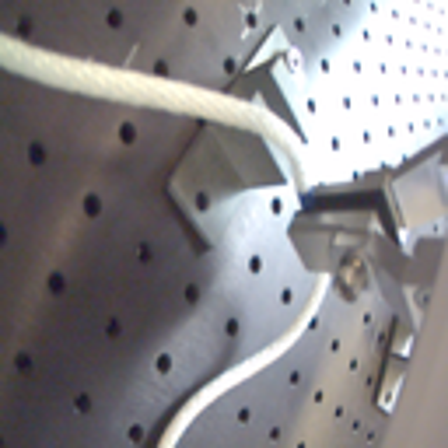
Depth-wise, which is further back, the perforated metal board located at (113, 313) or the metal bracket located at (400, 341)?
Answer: metal bracket
